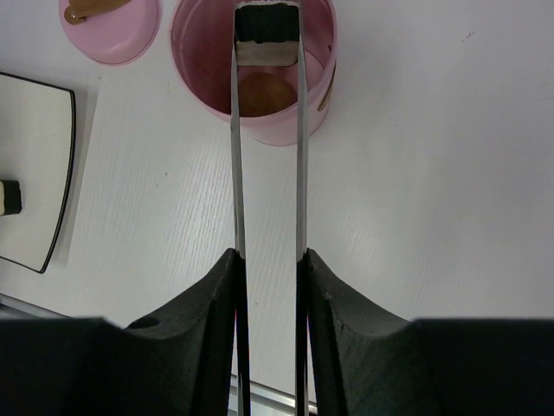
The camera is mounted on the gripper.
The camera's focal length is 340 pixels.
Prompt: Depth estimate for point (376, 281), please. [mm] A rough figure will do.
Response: Roughly 363 mm.

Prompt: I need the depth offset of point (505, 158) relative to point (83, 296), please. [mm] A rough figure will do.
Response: Roughly -80 mm.

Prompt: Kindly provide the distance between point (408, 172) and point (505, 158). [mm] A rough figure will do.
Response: Roughly 95 mm.

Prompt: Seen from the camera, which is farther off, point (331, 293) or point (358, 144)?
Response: Point (358, 144).

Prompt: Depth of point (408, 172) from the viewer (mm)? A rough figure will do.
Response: Roughly 348 mm.

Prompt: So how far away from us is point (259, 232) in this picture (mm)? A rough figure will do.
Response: Roughly 376 mm.

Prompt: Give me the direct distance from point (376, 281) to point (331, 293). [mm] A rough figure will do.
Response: Roughly 290 mm.

